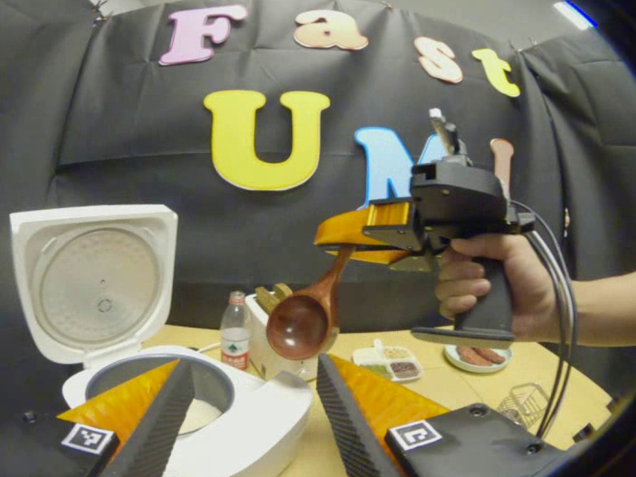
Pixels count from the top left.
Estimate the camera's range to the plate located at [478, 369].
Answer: 23.9 inches.
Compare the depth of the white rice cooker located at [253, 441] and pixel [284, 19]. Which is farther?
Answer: Pixel [284, 19].
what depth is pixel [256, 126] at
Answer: 29.2 inches.
